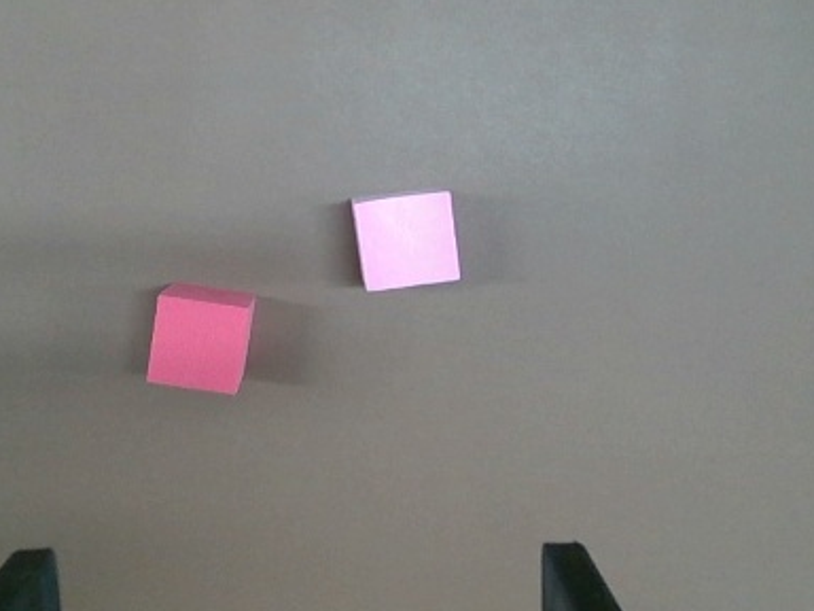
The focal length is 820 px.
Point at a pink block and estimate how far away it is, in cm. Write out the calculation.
Position in the image: (198, 351)
Endpoints: (153, 331), (247, 345)
Apparent size = √((247 − 153)² + (345 − 331)²) = 95 px
Actual size ≈ 6.2 cm
Distance from the camera = focal length × actual size ÷ apparent size = 820 × 6.2 ÷ 95 = 53.5 cm
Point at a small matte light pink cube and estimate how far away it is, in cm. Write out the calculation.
Position in the image: (405, 232)
Endpoints: (359, 246), (453, 235)
Apparent size = √((453 − 359)² + (246 − 235)²) = 95 px
Actual size ≈ 6.2 cm
Distance from the camera = focal length × actual size ÷ apparent size = 820 × 6.2 ÷ 95 = 53.5 cm
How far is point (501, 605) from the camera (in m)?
0.63
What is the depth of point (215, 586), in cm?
62.6
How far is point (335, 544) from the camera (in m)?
0.62
